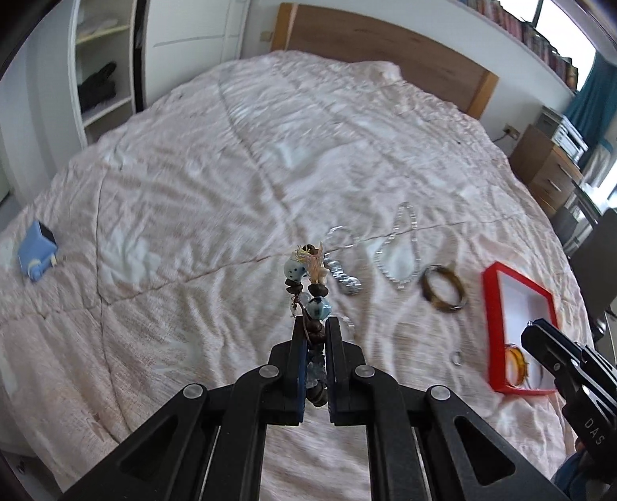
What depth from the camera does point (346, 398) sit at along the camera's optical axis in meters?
0.067

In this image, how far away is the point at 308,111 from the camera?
23.48 inches

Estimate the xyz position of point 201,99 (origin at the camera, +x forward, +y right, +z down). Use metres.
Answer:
(0.600, -0.332, -0.470)

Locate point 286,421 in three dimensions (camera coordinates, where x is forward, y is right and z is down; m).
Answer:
(0.064, -0.007, 0.054)

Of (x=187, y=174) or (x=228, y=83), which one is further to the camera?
(x=228, y=83)

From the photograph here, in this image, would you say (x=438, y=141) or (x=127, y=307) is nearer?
(x=127, y=307)

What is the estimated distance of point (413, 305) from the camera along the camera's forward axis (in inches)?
10.82

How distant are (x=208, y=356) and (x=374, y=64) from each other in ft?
4.641

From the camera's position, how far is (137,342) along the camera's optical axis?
19.2cm

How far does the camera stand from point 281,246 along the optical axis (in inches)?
11.30

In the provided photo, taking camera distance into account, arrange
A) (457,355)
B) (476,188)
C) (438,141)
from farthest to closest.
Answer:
(438,141), (476,188), (457,355)

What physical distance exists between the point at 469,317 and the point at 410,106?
1028 mm

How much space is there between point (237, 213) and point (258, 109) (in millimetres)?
428

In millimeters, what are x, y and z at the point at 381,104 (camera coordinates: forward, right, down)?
(843, 293, -604)

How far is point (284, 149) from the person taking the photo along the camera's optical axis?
1.450 ft

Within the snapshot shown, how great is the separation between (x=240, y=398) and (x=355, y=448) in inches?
7.61

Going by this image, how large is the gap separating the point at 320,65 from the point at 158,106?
2.769 feet

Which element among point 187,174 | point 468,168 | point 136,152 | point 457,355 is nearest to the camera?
point 457,355

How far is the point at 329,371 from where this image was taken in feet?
0.263

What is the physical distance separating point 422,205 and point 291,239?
0.869ft

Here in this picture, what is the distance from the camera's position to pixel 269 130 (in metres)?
0.487

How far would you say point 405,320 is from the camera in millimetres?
261

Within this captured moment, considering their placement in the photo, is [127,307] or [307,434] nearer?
[307,434]
